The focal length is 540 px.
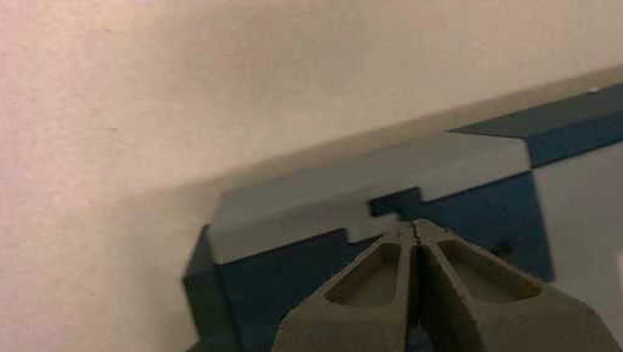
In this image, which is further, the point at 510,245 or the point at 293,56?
the point at 293,56

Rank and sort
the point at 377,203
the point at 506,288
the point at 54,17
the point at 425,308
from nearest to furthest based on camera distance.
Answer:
the point at 506,288 → the point at 425,308 → the point at 377,203 → the point at 54,17

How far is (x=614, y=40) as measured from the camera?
248 mm

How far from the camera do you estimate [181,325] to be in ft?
0.782

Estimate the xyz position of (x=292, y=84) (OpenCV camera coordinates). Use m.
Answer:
(-0.008, -0.040, 0.234)

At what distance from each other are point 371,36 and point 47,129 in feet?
0.454

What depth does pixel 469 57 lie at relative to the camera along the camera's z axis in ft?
0.790

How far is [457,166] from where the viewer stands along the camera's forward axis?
157mm

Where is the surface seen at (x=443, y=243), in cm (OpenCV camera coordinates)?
(2.9, 1.5, 11.5)

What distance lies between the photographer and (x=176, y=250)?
0.235 m

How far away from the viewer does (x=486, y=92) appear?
9.59 inches

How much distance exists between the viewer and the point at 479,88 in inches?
9.56

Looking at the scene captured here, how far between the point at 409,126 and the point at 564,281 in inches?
3.99

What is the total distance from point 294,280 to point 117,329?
0.116 meters

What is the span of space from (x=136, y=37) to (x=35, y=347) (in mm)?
132

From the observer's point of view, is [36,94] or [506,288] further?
[36,94]

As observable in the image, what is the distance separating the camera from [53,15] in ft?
0.726

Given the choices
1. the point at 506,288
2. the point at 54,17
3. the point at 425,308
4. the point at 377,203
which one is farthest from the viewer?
the point at 54,17

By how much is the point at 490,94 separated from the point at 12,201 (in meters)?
0.208

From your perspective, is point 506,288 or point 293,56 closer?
point 506,288

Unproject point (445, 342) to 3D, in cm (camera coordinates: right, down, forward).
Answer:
(2.8, 3.5, 10.9)

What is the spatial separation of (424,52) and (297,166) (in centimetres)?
7.8

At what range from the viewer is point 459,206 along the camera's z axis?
158mm
